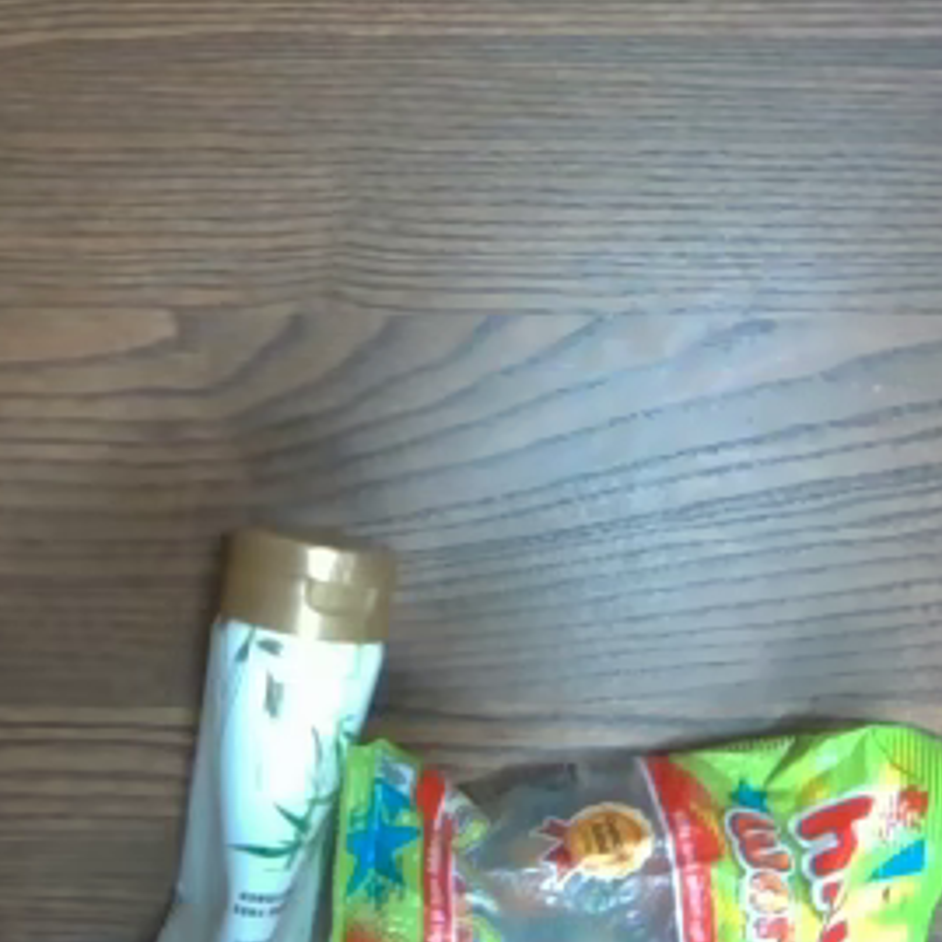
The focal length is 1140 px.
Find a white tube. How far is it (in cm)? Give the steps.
Position in the image: (264, 793)
Edge pixels: (187, 799), (327, 830)
Span in the image = sqrt((327 - 187)^2 + (830 - 799)^2) = 143 px
Physical span ≈ 4.0 cm
Depth = focal length * physical span / span in the image = 1140 * 4.0 / 143 = 31.9 cm
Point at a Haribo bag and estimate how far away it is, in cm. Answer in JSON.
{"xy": [656, 898], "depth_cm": 30.4}
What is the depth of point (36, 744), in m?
0.346
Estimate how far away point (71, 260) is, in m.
0.356
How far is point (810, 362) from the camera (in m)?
0.357
